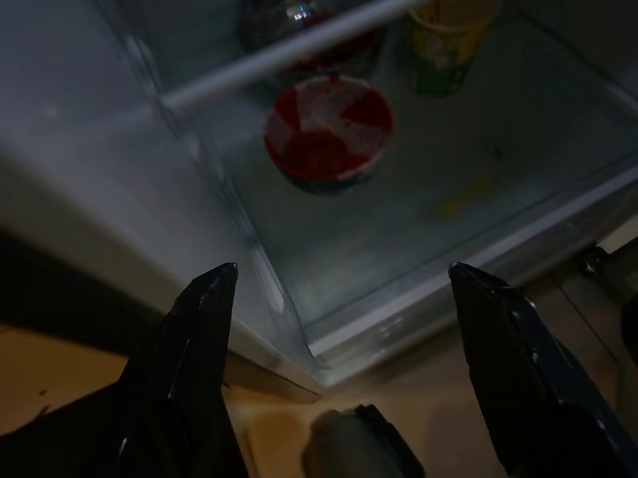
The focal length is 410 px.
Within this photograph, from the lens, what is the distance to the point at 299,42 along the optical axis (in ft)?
0.666

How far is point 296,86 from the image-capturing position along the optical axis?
366 millimetres

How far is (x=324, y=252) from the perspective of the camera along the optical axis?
0.547 meters

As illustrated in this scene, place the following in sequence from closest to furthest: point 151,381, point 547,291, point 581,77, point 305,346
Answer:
point 151,381 < point 305,346 < point 581,77 < point 547,291

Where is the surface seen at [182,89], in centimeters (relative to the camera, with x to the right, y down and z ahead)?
(-7.2, -7.3, 20.1)

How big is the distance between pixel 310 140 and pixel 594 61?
0.312m

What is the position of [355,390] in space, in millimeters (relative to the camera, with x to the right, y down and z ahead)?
(42, 224, 571)

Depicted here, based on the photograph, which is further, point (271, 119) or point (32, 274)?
point (271, 119)

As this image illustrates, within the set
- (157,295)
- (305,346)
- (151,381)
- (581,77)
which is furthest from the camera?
(581,77)

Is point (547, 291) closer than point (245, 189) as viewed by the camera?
No

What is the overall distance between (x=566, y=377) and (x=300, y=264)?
479 millimetres

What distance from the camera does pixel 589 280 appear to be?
60.0 centimetres

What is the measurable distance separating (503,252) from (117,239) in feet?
1.119

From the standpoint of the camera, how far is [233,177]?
390 mm

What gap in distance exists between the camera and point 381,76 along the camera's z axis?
42.7 centimetres

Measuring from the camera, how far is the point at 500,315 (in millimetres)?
81

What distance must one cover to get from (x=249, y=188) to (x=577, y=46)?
37.7 centimetres

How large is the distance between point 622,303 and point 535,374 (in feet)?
2.128

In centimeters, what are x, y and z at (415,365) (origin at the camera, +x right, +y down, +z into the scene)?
(12.8, 19.0, 57.6)

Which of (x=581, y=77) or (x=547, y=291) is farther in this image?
(x=547, y=291)

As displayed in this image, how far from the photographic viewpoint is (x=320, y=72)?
36.9 centimetres

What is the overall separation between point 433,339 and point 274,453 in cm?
27.6

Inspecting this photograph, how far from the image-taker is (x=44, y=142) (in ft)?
0.228
